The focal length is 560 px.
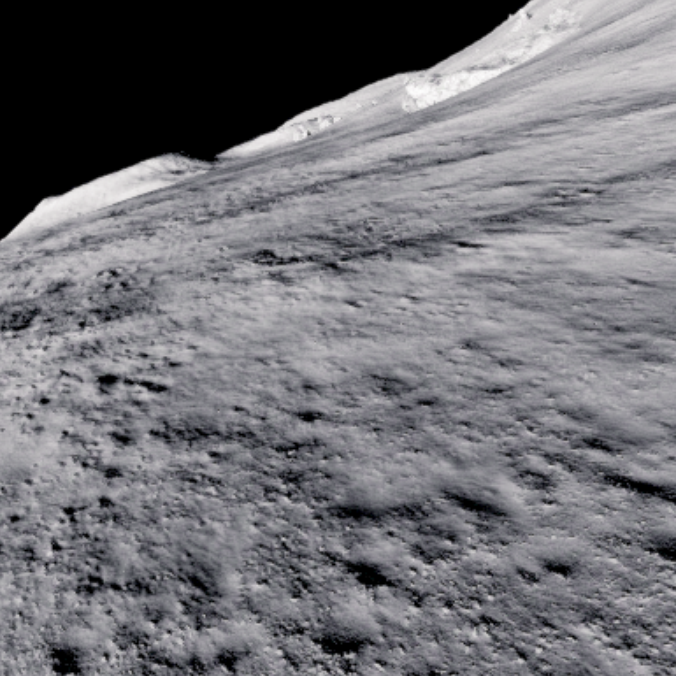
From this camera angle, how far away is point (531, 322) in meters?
13.6

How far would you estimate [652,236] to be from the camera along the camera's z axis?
16.8 m

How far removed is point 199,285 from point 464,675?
1790 cm

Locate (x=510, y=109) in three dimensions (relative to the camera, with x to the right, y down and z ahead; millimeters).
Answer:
(12399, -17048, 42431)

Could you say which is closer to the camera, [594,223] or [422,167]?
[594,223]

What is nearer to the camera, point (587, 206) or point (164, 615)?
point (164, 615)

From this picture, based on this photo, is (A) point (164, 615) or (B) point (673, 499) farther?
(B) point (673, 499)

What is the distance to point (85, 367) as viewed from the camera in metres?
16.7

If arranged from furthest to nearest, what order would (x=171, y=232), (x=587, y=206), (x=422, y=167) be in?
(x=171, y=232)
(x=422, y=167)
(x=587, y=206)

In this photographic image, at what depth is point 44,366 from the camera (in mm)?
17649

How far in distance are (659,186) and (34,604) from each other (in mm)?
21450

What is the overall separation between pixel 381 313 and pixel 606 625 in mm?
9617

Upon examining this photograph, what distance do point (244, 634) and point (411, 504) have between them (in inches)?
119

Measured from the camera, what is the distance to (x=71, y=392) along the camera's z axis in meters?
15.2

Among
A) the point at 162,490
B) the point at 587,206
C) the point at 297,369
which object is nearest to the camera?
the point at 162,490

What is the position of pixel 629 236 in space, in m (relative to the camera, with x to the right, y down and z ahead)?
(8.01, -2.99, 17.09)

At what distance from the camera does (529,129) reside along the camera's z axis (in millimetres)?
34365

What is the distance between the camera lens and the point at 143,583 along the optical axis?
836 centimetres

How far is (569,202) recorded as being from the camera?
68.5 ft

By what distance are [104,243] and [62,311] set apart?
18.7 metres

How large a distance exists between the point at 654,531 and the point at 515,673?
8.93ft

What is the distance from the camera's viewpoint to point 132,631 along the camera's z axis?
7.65 m

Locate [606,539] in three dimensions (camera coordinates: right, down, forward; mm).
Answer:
(3240, 2448, 7940)
